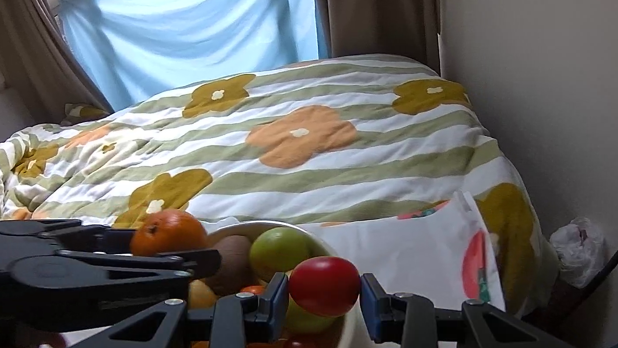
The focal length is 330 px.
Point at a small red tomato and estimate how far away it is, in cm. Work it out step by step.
Position in the image: (322, 285)
Edges: (324, 256), (324, 316)
Size in pixels = 316 - 256 = 60 px
Physical size ≈ 2.6 cm
Depth = focal length × physical size / size in pixels = 330 × 2.6 / 60 = 14.3 cm
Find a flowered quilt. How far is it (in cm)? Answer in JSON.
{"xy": [364, 136], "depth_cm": 80.6}
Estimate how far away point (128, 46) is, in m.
1.298
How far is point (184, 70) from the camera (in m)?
1.434
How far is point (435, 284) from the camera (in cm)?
28.4
